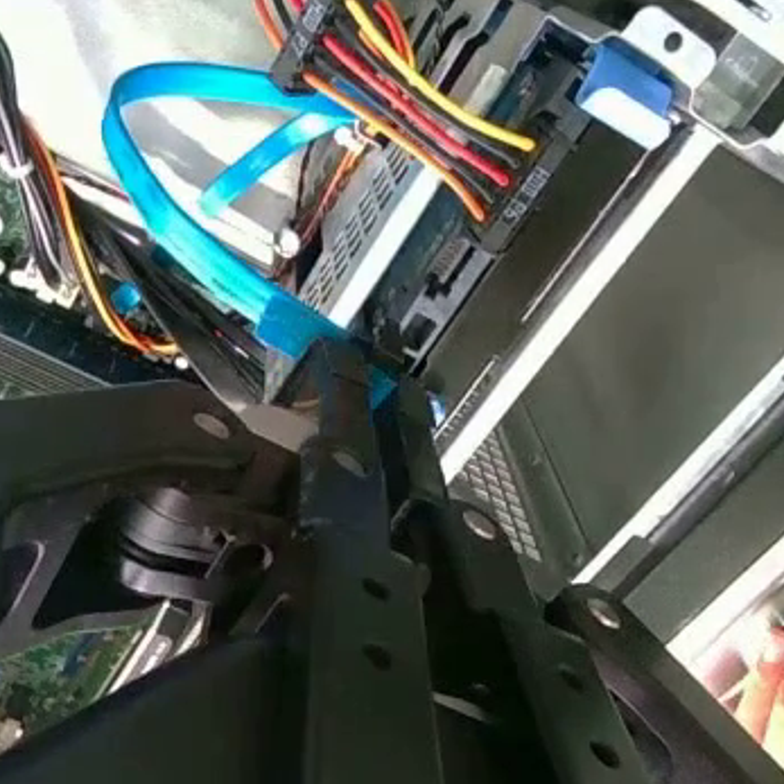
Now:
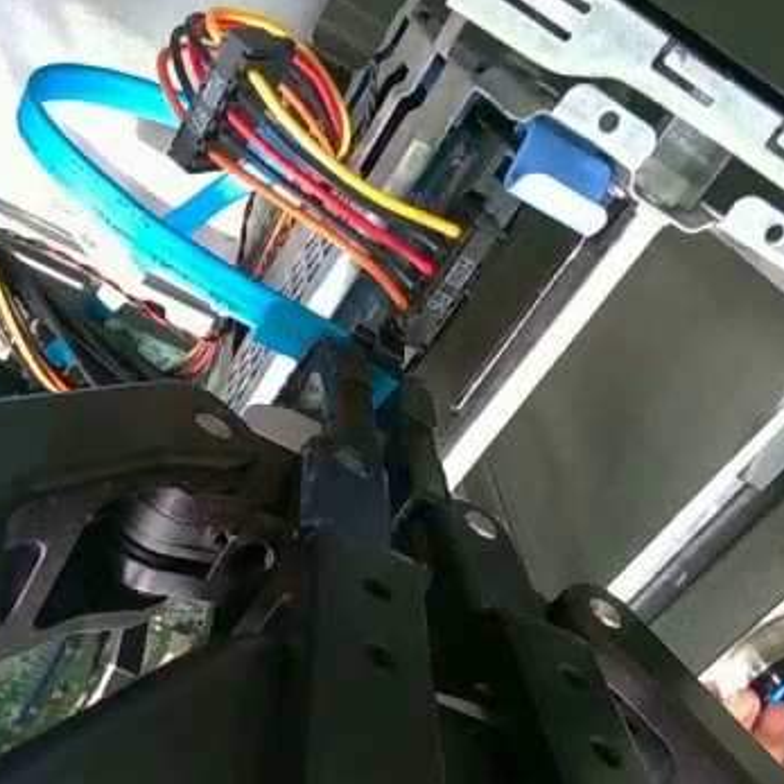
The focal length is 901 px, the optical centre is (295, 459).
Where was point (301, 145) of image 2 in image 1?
[392, 65]
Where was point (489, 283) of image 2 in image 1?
[556, 199]
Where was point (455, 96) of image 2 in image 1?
[527, 26]
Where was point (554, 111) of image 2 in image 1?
[624, 32]
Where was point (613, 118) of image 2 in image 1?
[677, 39]
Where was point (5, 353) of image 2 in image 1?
[70, 300]
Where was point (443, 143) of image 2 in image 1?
[516, 70]
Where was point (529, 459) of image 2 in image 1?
[569, 402]
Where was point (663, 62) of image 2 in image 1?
out of view
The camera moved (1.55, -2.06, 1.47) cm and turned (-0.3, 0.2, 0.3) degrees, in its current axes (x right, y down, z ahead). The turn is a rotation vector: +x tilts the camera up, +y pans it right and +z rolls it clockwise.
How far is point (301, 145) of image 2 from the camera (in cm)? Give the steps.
Match in image 1: (392, 65)
Lens distortion: small
Corrected for the turn = (392, 65) rotated by (0.3, -0.2, -0.3) degrees = (387, 59)
Parallax in x = 387 - 301 = 86 px
Pixels from centre = 387 - 295 = 92 px
Depth = (focal length × move right - pixels from centre × move ahead) / parallax = (901 × 1.55 - 92 × 1.47) / 86 = (1396.55 - 135.24) / 86 = 1261.31 / 86 = 14.7 cm
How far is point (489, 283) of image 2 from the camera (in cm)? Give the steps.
Match in image 1: (556, 199)
Lens distortion: small
Corrected for the turn = (556, 199) rotated by (0.3, -0.2, -0.3) degrees = (552, 193)
Parallax in y = 193 - 283 = -90 px
Pixels from centre = 193 - 459 = -266 px
Depth = (focal length × move down - pixels from centre × move ahead) / parallax = (901 × (-2.06) - (-266) × 1.47) / (-90) = (-1856.06 - (-391.02)) / (-90) = -1465.04 / (-90) = 16.3 cm
